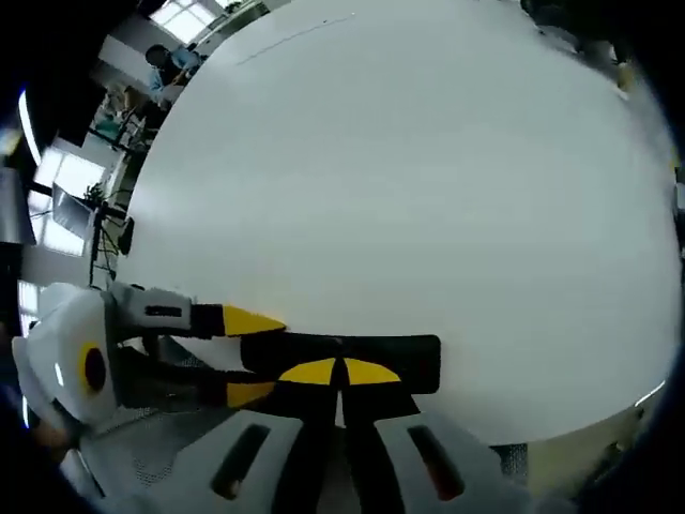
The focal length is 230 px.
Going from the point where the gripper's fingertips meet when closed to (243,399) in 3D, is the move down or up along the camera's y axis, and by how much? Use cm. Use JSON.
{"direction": "down", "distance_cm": 3.8}

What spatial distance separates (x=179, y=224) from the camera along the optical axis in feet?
0.864

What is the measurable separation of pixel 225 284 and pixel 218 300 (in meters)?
0.019

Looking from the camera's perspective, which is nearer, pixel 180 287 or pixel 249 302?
pixel 249 302

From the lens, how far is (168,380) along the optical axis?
0.093 m

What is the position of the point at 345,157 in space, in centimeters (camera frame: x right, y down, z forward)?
(0.3, -8.1, 17.0)

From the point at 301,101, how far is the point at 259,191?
11.7 centimetres

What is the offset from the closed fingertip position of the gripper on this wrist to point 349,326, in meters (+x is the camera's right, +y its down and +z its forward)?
(-0.006, -0.011, 0.019)

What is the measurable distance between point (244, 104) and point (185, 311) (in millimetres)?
307

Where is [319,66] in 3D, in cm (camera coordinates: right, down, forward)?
(-2.7, -24.6, 21.1)

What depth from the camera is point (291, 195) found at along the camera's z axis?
184mm

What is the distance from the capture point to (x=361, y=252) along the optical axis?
15.2 centimetres

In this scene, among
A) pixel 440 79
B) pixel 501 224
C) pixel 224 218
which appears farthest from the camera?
pixel 224 218

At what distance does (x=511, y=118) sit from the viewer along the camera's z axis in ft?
0.385

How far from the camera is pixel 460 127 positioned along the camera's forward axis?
5.31 inches

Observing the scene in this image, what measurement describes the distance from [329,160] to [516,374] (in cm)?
21.1

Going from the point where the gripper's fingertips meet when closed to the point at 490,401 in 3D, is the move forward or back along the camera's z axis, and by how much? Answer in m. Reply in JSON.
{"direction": "back", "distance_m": 0.028}

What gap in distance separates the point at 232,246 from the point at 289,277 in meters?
0.078

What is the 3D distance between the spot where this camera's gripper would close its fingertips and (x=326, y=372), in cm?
4.2

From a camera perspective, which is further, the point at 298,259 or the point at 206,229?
the point at 206,229

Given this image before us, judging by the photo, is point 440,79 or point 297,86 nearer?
point 440,79

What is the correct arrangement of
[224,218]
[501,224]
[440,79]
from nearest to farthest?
[501,224] → [440,79] → [224,218]

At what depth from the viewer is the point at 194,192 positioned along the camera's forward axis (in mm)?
261

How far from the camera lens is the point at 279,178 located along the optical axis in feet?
0.634

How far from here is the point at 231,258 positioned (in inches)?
7.92

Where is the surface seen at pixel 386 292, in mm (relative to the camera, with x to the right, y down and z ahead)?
(29, 21, 140)

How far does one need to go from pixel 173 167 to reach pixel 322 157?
356 mm
